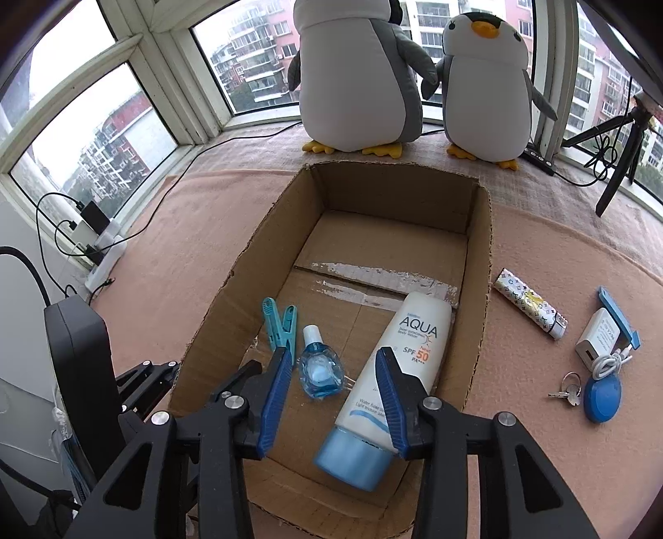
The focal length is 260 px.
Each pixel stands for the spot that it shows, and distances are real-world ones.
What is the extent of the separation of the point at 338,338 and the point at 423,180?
15.1 cm

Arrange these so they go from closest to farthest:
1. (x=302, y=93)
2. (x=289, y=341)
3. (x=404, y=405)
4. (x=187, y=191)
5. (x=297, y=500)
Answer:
(x=404, y=405), (x=297, y=500), (x=289, y=341), (x=302, y=93), (x=187, y=191)

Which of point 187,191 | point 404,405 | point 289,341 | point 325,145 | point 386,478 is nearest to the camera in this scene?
point 404,405

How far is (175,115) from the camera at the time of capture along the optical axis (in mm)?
419

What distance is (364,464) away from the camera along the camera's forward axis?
119 millimetres

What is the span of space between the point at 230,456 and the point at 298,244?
0.690ft

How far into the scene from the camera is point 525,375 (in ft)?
0.50

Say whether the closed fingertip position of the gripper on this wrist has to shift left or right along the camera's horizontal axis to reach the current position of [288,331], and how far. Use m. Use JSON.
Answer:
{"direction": "left", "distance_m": 0.037}

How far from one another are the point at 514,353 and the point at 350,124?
12.51 inches

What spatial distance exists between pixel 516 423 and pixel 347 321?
0.16m

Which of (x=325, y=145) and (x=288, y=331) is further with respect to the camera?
(x=325, y=145)

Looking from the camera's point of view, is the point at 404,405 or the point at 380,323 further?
the point at 380,323

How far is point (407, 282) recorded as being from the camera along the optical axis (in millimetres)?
207

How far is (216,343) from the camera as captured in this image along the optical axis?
17.8 centimetres

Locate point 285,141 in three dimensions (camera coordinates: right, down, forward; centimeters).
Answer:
(-8.4, -26.2, 39.8)

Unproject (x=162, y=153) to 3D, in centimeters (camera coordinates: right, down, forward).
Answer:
(-42.0, -33.2, 46.3)

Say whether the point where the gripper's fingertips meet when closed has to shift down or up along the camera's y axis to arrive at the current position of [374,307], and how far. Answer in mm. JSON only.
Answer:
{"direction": "up", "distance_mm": 21}

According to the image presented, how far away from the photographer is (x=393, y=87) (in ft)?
0.77

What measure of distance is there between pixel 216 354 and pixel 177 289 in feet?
0.49

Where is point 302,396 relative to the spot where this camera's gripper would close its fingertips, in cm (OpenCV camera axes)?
(-2.4, 4.6, 5.2)

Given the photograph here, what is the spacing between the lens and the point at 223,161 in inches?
16.55

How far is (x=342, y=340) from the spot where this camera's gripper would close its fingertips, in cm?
7.0

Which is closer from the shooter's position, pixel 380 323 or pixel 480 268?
pixel 480 268

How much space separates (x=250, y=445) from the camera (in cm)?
6.2

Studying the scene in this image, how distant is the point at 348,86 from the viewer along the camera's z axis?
0.795 ft

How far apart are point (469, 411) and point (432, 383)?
0.05 m

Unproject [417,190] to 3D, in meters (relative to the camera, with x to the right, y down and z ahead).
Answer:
(0.076, -0.086, 0.207)
